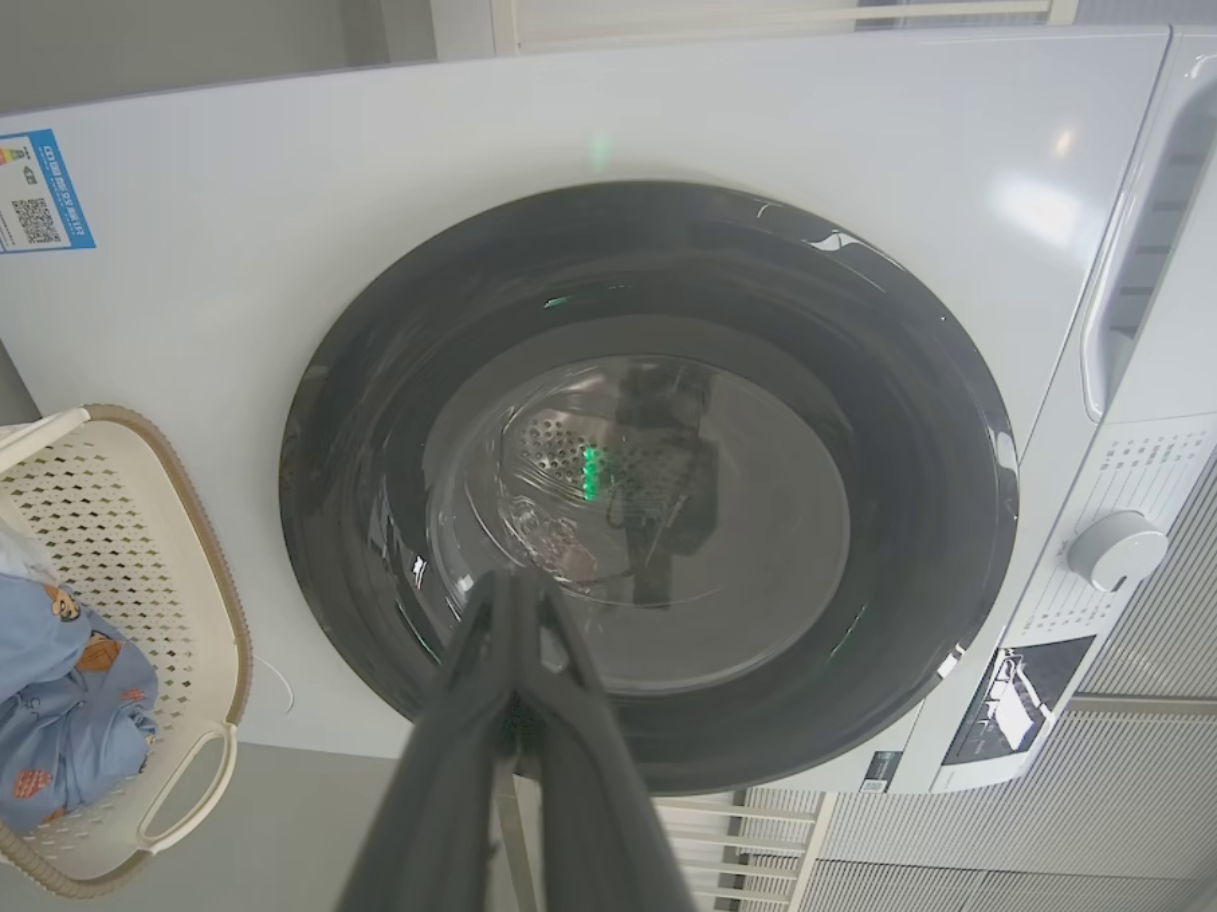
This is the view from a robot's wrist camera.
Q: Edge to edge, how wide is the dial? Tell me briefly.
A: To fit around the dial, the fingers should spread 5.0 cm.
Q: camera to the door distance pls
Tell me briefly.
A: The door sits 43.0 cm from the camera.
